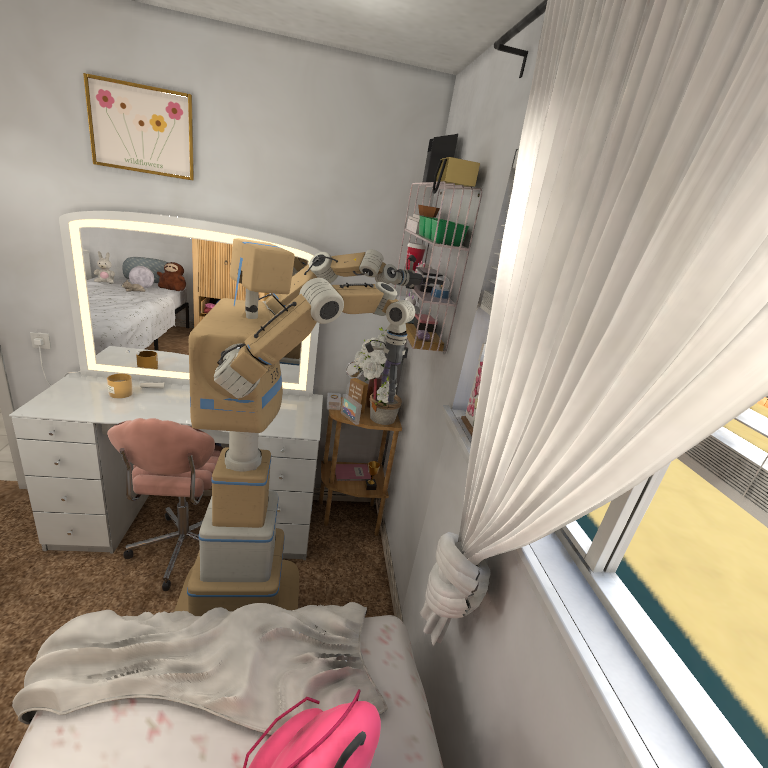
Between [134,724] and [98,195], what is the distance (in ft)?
6.727

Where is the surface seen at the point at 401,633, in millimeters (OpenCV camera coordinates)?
(56, 801, 1363)

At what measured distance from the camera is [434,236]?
1572 millimetres

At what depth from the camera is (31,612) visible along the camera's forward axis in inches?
73.33

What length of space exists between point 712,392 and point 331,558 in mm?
2250

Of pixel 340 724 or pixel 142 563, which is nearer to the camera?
pixel 340 724

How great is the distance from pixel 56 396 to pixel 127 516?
75.6 cm

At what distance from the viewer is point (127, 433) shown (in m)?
1.685

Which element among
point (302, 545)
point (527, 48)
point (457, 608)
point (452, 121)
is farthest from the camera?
point (302, 545)

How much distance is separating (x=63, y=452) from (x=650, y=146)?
2.336m

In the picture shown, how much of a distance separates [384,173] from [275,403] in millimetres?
1341

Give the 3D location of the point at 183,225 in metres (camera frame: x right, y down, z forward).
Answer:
(-0.934, -0.738, 1.978)

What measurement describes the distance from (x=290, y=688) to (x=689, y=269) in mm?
1276

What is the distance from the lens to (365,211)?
212.5cm

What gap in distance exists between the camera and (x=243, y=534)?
152.2 cm

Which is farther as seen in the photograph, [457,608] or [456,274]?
[456,274]

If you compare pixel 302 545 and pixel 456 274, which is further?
pixel 302 545

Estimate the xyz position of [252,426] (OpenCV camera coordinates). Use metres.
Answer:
(-0.387, 0.125, 1.251)

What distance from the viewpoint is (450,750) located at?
52.81 inches

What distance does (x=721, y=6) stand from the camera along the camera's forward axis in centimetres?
51.1

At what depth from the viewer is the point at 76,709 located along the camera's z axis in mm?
1022

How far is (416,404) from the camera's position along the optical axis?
2113 millimetres

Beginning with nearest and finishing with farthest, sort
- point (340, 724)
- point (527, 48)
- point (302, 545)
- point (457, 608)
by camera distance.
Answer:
point (340, 724) < point (457, 608) < point (527, 48) < point (302, 545)
